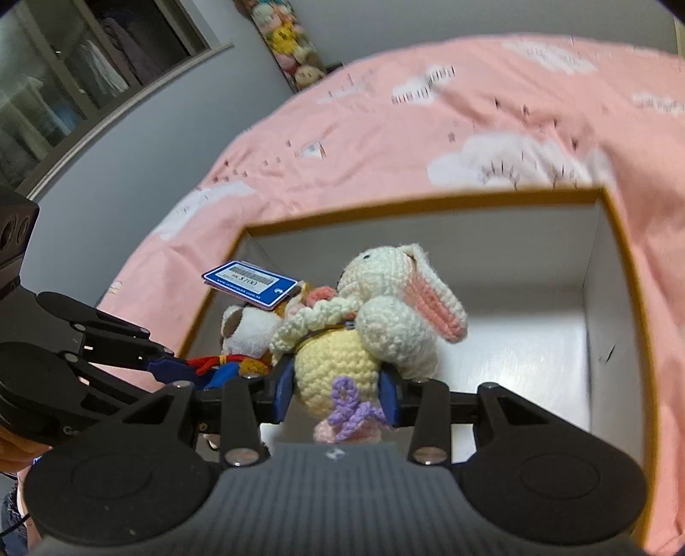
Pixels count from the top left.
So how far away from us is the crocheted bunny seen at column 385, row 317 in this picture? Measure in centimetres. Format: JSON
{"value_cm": 11.8}
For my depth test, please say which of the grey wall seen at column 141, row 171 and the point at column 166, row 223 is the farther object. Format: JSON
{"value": "grey wall seen at column 141, row 171"}
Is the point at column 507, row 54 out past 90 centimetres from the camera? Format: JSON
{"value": false}
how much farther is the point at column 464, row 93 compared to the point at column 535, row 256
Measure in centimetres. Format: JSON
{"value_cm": 25.6}
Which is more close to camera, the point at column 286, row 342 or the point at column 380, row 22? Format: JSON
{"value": "point at column 286, row 342"}
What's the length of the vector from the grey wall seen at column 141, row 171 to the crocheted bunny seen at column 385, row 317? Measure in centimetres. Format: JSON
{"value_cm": 150.0}
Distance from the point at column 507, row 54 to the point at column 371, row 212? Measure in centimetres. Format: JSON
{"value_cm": 63.0}
